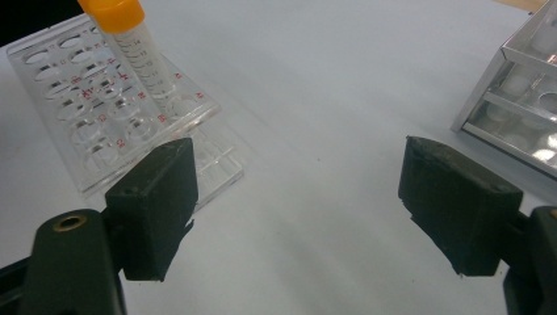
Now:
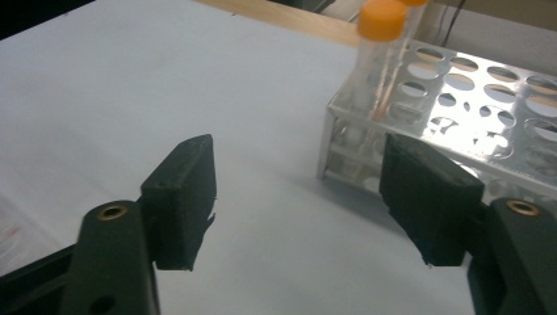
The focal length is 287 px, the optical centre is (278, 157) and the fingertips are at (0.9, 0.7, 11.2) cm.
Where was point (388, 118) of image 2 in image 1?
out of view
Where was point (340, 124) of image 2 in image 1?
[508, 68]
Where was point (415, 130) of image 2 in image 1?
out of view
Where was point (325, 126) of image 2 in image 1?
[486, 71]
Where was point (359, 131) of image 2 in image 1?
[525, 79]
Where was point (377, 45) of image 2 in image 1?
out of view
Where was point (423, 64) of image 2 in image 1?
out of view
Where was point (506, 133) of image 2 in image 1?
out of view
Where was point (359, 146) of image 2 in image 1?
[520, 95]
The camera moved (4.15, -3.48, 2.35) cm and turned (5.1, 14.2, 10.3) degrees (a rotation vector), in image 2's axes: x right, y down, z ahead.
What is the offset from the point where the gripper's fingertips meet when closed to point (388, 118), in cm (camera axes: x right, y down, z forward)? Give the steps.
In image 1: out of view, so can't triangulate
Depth by eye ≈ 16.0 cm
Right of the camera = (x - centre x) * depth / focal length = (388 - 278) * 16.0 / 287 = 6.1 cm
Down from the camera = (y - centre y) * depth / focal length = (118 - 157) * 16.0 / 287 = -2.2 cm
Offset = (right, down, depth) - fingertips = (6.1, -2.2, 16.0) - (0.9, 0.7, 11.2) = (5.2, -2.9, 4.8) cm
Would closing now pinch that exact spot? no
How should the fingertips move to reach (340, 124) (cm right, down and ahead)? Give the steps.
In image 1: (508, 68)
Lens distortion: small
Without the rotation = (508, 68) rotated by (-5.1, -14.2, -10.3) degrees = (392, 78)
Parallax in x = 392 - 340 = 52 px
Pixels from centre = 392 - 278 = 114 px
Depth = (focal length * move right - pixels from centre * move ahead) / parallax = (287 * 4.15 - 114 * 2.35) / 52 = (1191.05 - 267.9) / 52 = 923.15 / 52 = 17.8 cm
Right of the camera = (x - centre x) * depth / focal length = (340 - 278) * 17.8 / 287 = 3.8 cm
Down from the camera = (y - centre y) * depth / focal length = (124 - 157) * 17.8 / 287 = -2.0 cm
Offset = (right, down, depth) - fingertips = (3.8, -2.0, 17.8) - (0.9, 0.7, 11.2) = (2.9, -2.7, 6.6) cm
Would closing now pinch that exact spot? no
